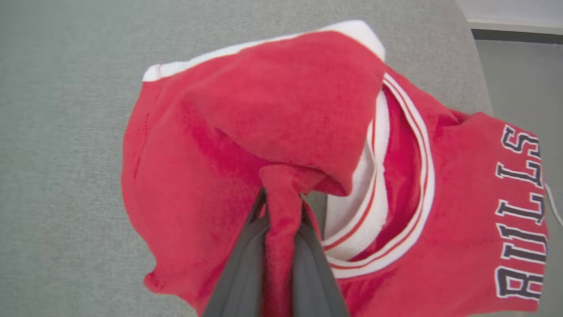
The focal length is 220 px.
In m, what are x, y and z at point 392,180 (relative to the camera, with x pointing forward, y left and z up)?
(0.175, -0.091, -0.019)

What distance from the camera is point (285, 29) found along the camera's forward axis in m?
0.222

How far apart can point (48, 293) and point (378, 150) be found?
1.031ft

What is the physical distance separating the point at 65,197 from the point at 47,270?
6.8cm

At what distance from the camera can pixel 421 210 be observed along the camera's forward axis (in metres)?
0.164

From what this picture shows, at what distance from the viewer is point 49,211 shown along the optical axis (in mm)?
189

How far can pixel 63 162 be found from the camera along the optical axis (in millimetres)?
195

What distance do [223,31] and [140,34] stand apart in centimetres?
8.9

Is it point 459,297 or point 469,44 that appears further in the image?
point 469,44

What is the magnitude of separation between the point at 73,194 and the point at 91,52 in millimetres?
149

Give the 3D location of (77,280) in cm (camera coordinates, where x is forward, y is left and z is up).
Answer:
(18.1, 17.8, -10.9)

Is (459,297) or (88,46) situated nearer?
(459,297)

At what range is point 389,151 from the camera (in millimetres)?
176

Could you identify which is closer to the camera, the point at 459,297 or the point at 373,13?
the point at 459,297

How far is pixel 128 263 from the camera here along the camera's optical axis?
181mm

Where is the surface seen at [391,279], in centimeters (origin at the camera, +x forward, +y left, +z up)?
(16.0, -8.4, -9.2)

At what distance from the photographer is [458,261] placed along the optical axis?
0.545 feet

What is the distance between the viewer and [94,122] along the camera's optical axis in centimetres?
20.1

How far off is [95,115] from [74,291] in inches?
6.30

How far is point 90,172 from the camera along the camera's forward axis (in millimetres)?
192

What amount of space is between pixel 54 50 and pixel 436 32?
42.2 cm
